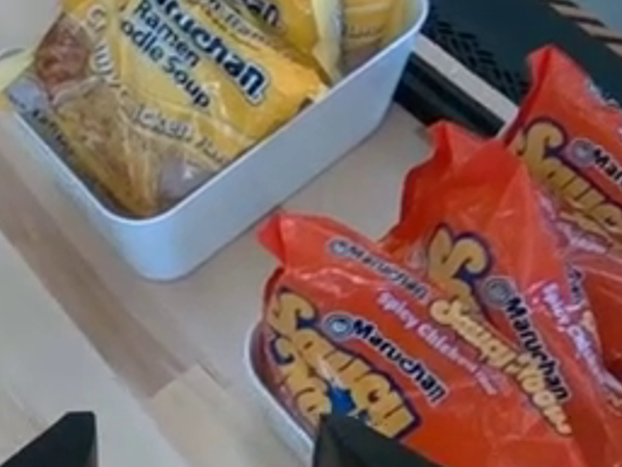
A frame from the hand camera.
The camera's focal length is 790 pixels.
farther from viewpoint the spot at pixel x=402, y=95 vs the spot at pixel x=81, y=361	the spot at pixel x=402, y=95
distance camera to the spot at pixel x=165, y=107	36.3cm
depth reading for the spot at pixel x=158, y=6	35.6cm
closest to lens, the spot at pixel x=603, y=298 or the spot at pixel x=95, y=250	the spot at pixel x=603, y=298
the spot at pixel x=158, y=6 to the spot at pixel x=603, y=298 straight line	22.1cm
